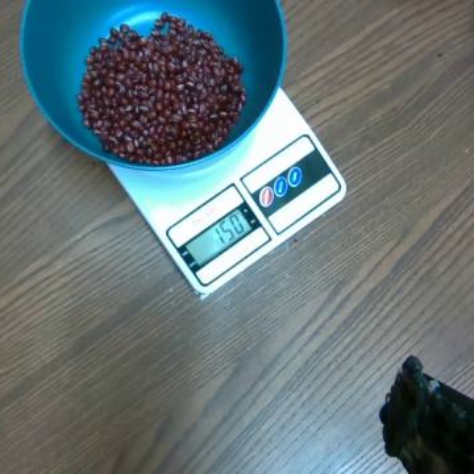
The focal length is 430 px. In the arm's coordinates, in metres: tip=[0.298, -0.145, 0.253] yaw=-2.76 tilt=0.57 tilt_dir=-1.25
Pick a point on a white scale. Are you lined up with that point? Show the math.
White scale: at (225, 208)
Spot straight below the gripper: (181, 314)
Offset right in the picture: about 0.035 m
Offset up in the picture: about 0.085 m
Picture right, in the arm's axes = (cos(yaw), sin(yaw)) = (cos(-2.76), sin(-2.76)) = (-0.928, -0.372)
Picture up, in the arm's axes = (-sin(yaw), cos(yaw)) = (0.372, -0.928)
Move = offset right * picture right + offset up * picture up = 0.035 * (-0.928, -0.372) + 0.085 * (0.372, -0.928) = (-0.001, -0.092) m
Target = tip + move = (0.298, -0.145) + (-0.001, -0.092) = (0.297, -0.237) m
Length of the move = sqrt((-0.001)^2 + (-0.092)^2) = 0.092 m
Lined up (within 0.02 m)? 0.092 >= 0.02, so no
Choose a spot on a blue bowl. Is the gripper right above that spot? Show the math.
Blue bowl: at (65, 25)
Spot straight below the gripper: (181, 314)
Offset right in the picture: about -0.086 m
Offset up in the picture: about 0.206 m
Picture right, in the arm's axes = (cos(yaw), sin(yaw)) = (cos(-2.76), sin(-2.76)) = (-0.928, -0.372)
Picture up, in the arm's axes = (-sin(yaw), cos(yaw)) = (0.372, -0.928)
Move = offset right * picture right + offset up * picture up = -0.086 * (-0.928, -0.372) + 0.206 * (0.372, -0.928) = (0.156, -0.159) m
Target = tip + move = (0.298, -0.145) + (0.156, -0.159) = (0.454, -0.304) m
Length of the move = sqrt(0.156^2 + (-0.159)^2) = 0.223 m
Lined up (within 0.02 m)? 0.223 >= 0.02, so no
